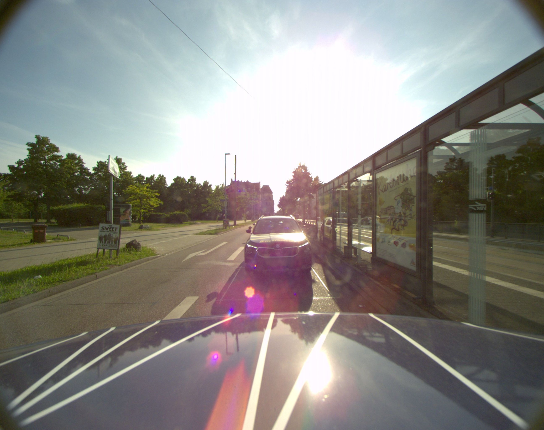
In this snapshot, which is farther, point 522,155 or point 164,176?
point 164,176

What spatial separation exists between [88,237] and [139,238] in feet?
11.1

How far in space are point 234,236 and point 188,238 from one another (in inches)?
132

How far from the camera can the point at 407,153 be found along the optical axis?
2.99m

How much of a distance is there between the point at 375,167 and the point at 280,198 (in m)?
31.9

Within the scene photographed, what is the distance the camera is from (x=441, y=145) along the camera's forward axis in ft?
7.80

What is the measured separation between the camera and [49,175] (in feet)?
104

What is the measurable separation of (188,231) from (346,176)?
16523 millimetres

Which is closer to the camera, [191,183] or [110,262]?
[110,262]

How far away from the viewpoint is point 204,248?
10.1 metres

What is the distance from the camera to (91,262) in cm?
645

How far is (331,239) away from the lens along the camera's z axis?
22.3 ft

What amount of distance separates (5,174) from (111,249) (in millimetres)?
41096

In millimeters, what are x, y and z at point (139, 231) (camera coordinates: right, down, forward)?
(-11856, 1282, 16910)

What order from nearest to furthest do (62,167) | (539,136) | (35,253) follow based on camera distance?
(539,136) → (35,253) → (62,167)

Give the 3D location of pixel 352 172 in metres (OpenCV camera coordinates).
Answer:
(2.09, -1.16, 5.01)

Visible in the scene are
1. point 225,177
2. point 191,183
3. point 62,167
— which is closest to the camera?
point 225,177

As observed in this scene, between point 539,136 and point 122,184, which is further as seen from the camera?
point 122,184

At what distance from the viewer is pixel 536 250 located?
8.10m

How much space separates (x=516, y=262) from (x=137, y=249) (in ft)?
48.1

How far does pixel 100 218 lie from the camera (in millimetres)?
23731

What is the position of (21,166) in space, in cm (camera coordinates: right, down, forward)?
(-3782, -761, 2874)

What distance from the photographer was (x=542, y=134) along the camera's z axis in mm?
2611
